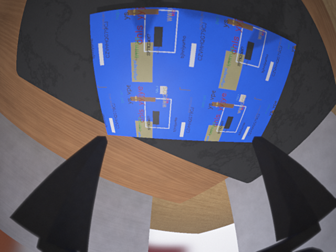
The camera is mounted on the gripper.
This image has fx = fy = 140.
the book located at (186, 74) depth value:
14.2 cm
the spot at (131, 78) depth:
14.5 cm
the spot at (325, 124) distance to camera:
28.8 cm
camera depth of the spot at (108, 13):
10.0 cm
